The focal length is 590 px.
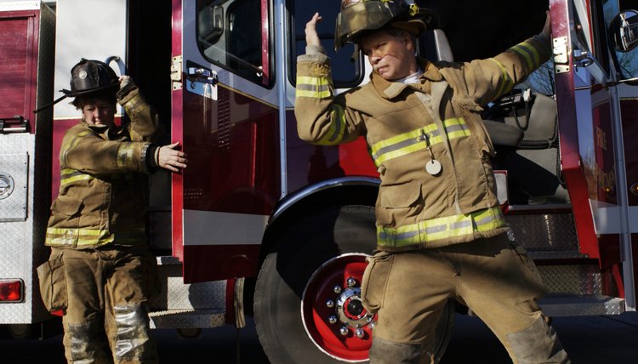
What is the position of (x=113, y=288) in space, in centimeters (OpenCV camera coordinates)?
(-101, 52, 288)

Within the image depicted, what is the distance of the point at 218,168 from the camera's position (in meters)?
3.05

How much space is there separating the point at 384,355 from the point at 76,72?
7.17 ft

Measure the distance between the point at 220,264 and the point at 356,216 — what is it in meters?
0.80

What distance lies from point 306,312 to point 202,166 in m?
1.01

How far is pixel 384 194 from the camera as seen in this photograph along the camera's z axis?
204cm

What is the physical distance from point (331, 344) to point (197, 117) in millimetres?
1427

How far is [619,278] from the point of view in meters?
3.40

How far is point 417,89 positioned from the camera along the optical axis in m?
2.05

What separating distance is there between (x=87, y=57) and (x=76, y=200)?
0.95m

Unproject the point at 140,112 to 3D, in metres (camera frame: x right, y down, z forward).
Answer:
(-0.91, -0.35, 2.98)

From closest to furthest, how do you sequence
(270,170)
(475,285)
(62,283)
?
(475,285), (62,283), (270,170)

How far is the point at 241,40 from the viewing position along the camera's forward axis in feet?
11.4

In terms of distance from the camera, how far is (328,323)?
3.26 m

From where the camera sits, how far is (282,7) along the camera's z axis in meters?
3.61

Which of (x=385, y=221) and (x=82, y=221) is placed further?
(x=82, y=221)

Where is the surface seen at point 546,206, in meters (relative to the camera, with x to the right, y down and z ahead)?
(1.40, 0.15, 3.60)

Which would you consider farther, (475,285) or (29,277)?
(29,277)

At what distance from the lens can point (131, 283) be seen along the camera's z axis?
289 cm

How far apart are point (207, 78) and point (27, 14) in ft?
4.39

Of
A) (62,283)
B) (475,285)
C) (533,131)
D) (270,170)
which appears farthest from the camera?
(533,131)

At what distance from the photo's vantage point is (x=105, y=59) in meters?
3.38

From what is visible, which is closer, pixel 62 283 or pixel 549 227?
pixel 62 283
